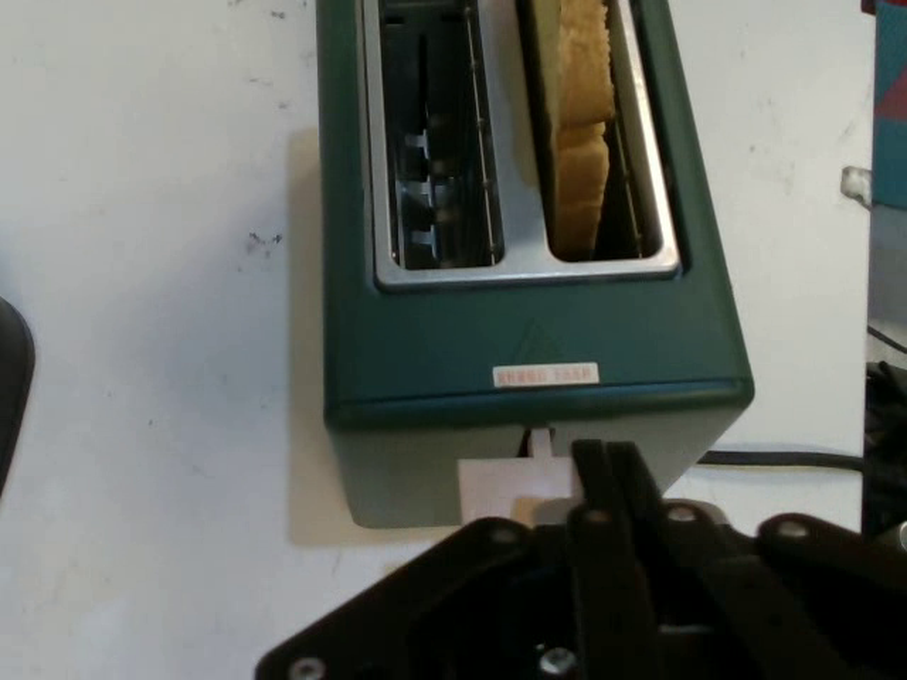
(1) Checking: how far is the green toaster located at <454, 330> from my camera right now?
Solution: 25.1 cm, roughly.
